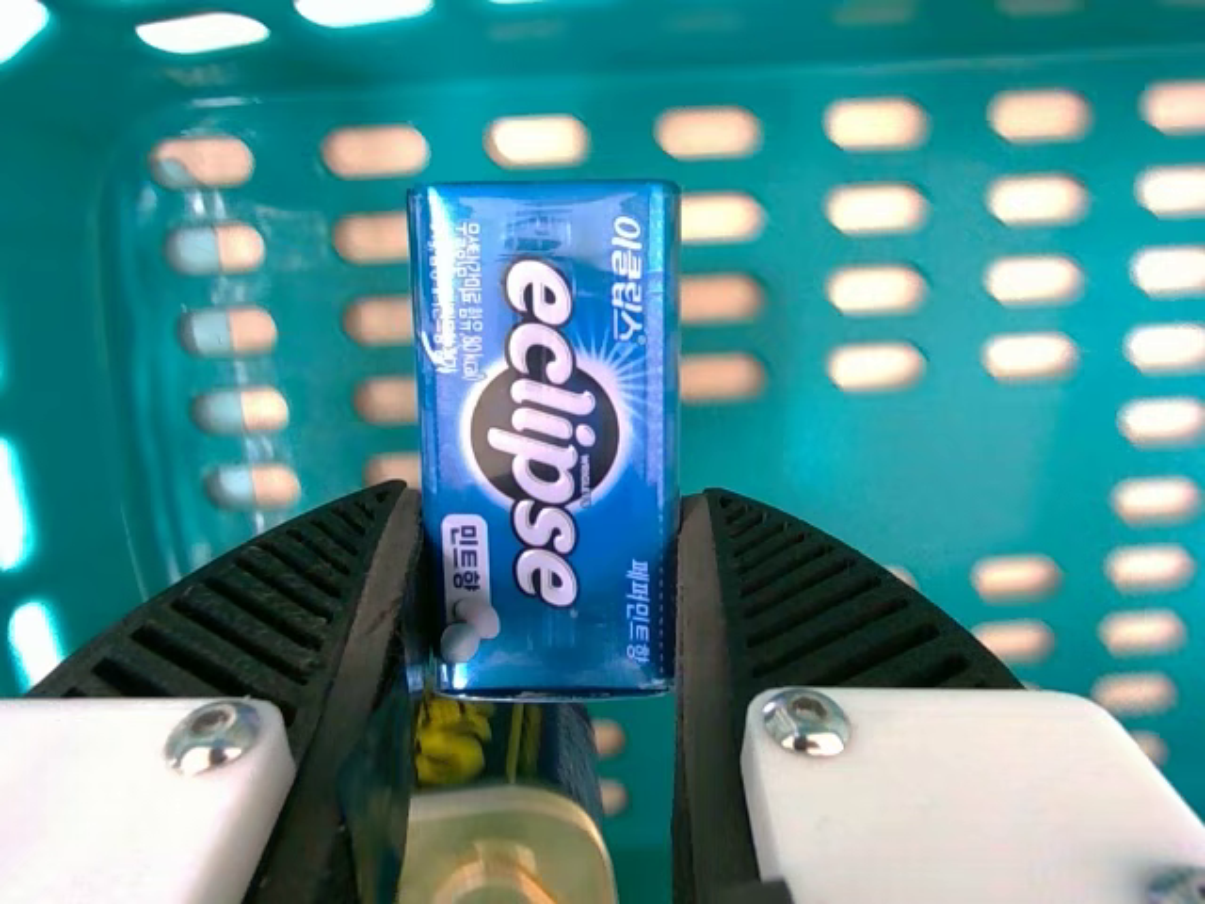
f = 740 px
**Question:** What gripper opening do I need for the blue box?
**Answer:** About 1.5 inches across.

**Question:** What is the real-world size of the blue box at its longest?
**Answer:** I'd say 3.0 inches.

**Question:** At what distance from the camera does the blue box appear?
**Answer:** Somewhere near 4.1 inches.

